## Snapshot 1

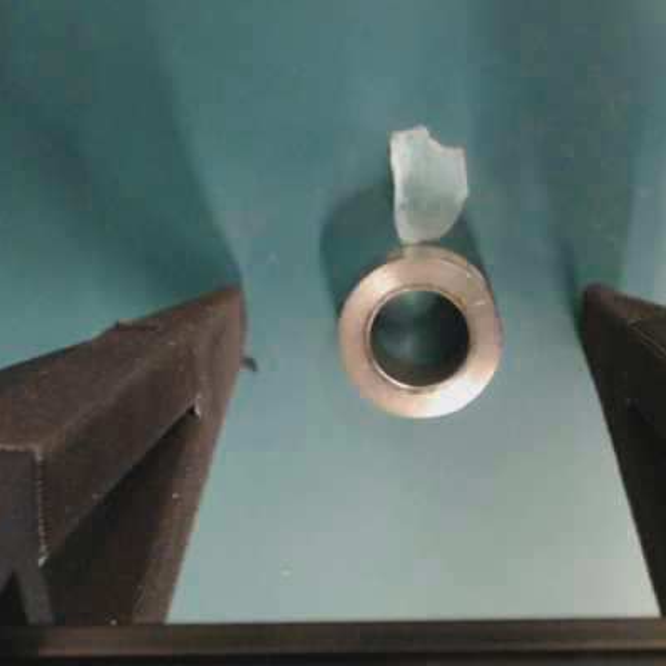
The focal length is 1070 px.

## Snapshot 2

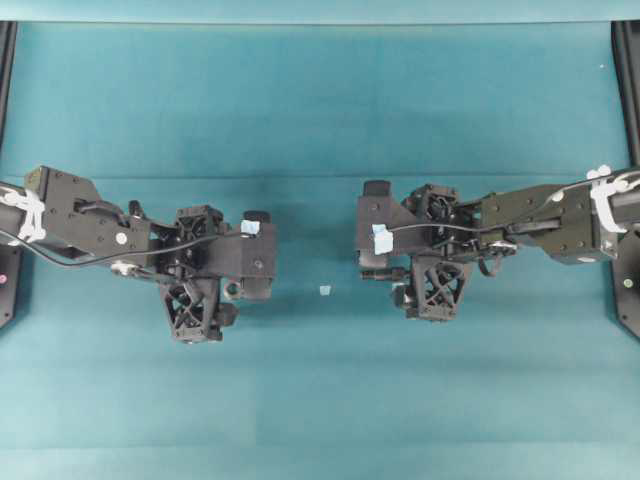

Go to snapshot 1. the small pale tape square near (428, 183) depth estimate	17 centimetres.
